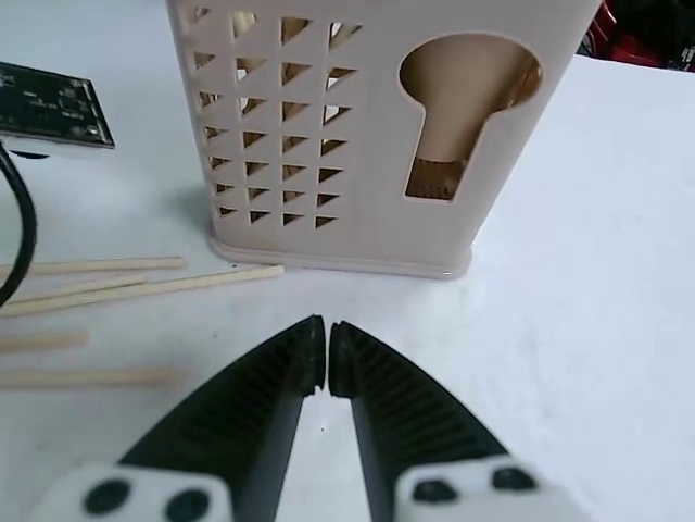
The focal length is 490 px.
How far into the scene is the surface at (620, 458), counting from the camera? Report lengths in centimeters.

21.4 centimeters

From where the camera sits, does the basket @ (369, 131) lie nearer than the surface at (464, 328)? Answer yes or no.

yes

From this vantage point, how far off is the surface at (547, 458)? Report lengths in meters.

0.211 meters

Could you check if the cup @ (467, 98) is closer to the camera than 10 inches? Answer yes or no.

yes

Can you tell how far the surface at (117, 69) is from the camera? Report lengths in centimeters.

34.3 centimeters

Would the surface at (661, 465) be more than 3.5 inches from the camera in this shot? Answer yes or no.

yes

